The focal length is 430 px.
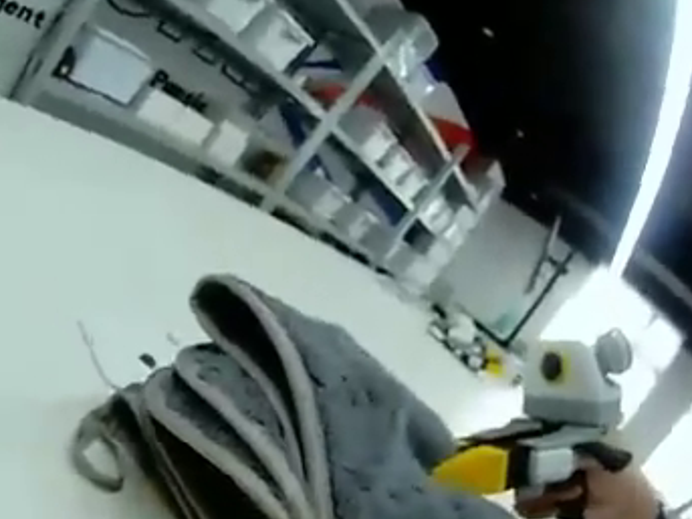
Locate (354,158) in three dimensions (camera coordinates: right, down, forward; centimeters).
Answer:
(8.3, -88.7, 369.6)

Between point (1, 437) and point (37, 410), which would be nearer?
point (1, 437)

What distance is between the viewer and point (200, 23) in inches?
62.40

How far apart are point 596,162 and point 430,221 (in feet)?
6.019

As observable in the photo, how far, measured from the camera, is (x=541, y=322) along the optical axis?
18.503ft

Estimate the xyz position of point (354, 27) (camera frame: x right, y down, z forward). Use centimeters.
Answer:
(8.6, -136.0, 223.6)

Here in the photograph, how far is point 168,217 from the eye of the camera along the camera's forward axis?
1.561 ft

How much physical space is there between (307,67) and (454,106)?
2.223 m

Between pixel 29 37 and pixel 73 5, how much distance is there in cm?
28.0

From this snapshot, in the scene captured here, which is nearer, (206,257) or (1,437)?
(1,437)

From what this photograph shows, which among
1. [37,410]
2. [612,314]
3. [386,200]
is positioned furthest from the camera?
[612,314]

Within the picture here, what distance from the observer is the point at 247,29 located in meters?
1.838

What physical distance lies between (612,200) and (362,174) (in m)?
2.749

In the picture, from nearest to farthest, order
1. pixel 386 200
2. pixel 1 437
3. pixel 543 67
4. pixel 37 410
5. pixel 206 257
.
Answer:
pixel 1 437, pixel 37 410, pixel 206 257, pixel 543 67, pixel 386 200

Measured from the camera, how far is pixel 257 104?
2788mm

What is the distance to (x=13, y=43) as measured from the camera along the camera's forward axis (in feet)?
4.754

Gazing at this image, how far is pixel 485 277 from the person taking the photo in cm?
604.3

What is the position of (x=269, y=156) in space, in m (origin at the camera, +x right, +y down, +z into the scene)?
(-0.542, -0.770, 3.072)

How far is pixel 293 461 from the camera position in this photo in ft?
0.384

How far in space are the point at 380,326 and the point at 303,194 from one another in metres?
2.538

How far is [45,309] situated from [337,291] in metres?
0.583

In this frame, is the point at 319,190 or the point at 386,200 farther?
the point at 386,200

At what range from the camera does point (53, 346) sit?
16.2cm
